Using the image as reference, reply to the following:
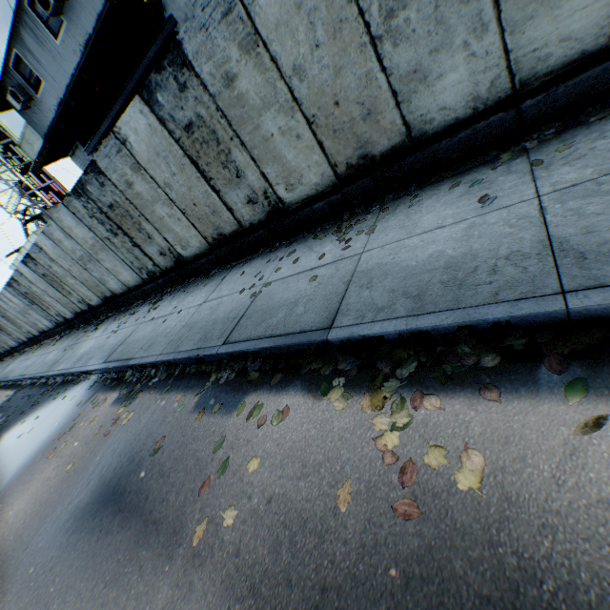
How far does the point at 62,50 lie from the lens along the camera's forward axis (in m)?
9.07

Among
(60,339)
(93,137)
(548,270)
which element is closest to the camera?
(548,270)

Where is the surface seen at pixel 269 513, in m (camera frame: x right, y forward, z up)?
(-0.26, 2.21, -1.51)

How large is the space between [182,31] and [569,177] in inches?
204

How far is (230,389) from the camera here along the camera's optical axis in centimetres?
371

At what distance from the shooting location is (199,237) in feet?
23.7

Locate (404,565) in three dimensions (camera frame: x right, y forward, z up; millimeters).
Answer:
(511, 1564, -1337)

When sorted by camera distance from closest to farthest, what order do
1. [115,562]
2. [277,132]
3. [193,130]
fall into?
1. [115,562]
2. [277,132]
3. [193,130]

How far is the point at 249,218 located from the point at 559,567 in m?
6.16

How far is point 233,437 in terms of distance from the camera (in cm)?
304

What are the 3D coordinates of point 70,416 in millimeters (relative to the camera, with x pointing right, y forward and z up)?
(-4899, 6359, -2335)

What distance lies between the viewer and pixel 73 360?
377 inches

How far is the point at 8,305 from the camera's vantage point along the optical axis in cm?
1711

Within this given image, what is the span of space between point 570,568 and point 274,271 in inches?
185

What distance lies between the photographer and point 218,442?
3.09 metres

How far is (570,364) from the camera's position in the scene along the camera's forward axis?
1819mm

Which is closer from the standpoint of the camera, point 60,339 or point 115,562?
point 115,562

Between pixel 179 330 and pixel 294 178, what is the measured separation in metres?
3.52

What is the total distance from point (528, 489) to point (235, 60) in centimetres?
561

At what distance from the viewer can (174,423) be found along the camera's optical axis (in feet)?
12.6

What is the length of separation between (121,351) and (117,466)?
3945mm

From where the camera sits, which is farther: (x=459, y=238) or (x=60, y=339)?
(x=60, y=339)

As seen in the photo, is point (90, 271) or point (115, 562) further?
point (90, 271)
